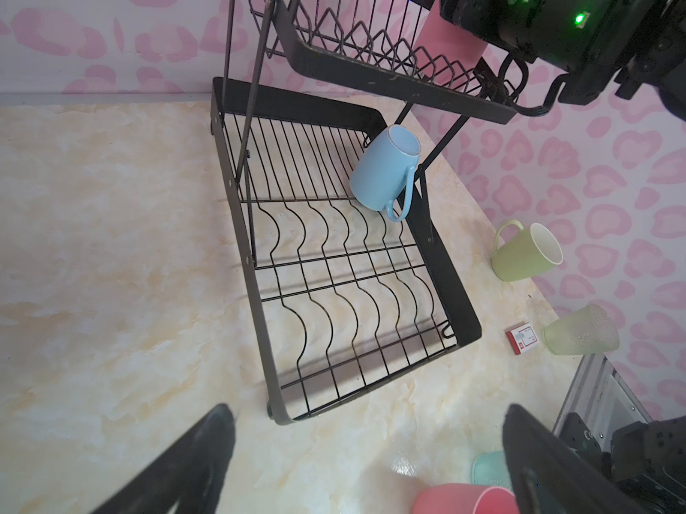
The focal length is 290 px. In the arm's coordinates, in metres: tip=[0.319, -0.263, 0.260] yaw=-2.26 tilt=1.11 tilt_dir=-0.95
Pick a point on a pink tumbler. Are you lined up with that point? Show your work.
Pink tumbler: pixel (448, 35)
Going straight down, the gripper lands at: (249, 445)
Gap right in the picture ≈ 0.089 m
Gap up in the picture ≈ 0.335 m
Picture right, in the arm's axes = (cos(yaw), sin(yaw)) = (cos(-2.26), sin(-2.26)) = (-0.636, -0.772)
Picture up, in the arm's axes = (-sin(yaw), cos(yaw)) = (0.772, -0.636)
Move = gap right × picture right + gap up × picture up = 0.089 × (-0.636, -0.772) + 0.335 × (0.772, -0.636) = (0.202, -0.282) m
Target = tip + move = (0.319, -0.263) + (0.202, -0.282) = (0.521, -0.545) m
Distance to move = √(0.202² + (-0.282)²) = 0.347 m
Lined up (within 0.02 m)? 0.347 ≥ 0.02, so no
